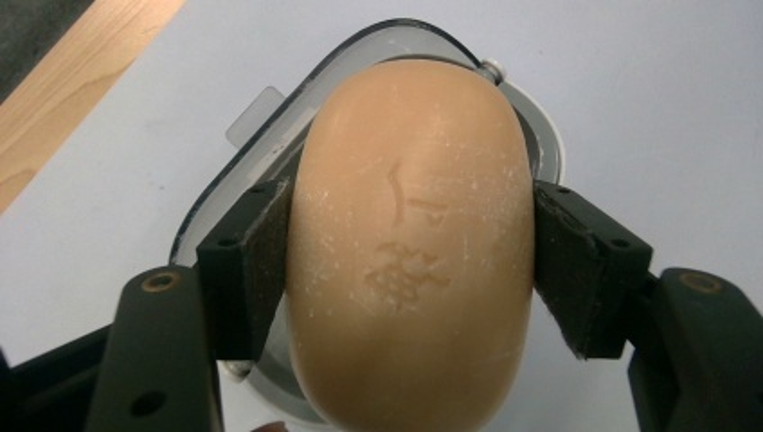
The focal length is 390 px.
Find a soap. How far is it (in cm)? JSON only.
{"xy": [411, 233], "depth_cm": 8.2}
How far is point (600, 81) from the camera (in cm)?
17.0
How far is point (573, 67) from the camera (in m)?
0.17
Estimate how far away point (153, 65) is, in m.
0.19
